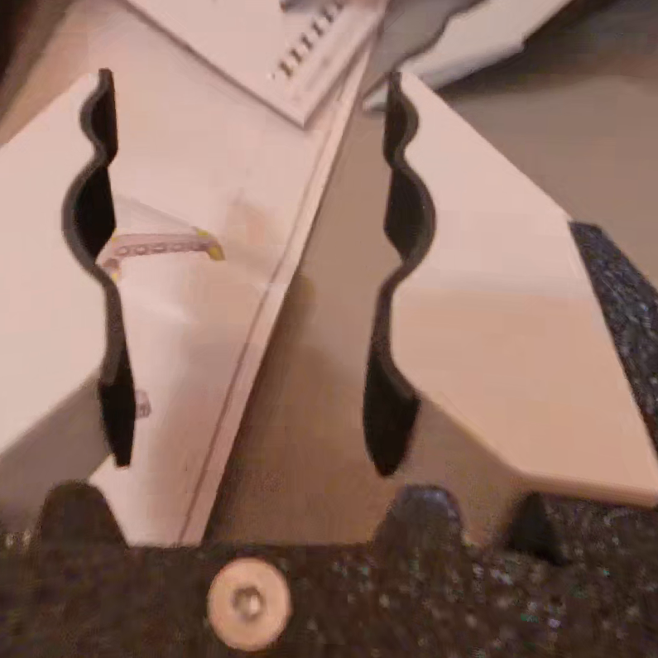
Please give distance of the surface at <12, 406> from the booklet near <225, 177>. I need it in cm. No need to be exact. 19 centimetres
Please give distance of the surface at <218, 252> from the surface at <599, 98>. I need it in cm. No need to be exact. 18 centimetres
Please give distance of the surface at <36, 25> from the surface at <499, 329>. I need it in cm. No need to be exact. 25 centimetres
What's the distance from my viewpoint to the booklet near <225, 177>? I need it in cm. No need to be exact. 25 centimetres
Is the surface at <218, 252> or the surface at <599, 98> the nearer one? the surface at <218, 252>
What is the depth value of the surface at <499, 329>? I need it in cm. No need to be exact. 8 centimetres
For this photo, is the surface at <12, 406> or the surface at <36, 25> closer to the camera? the surface at <12, 406>
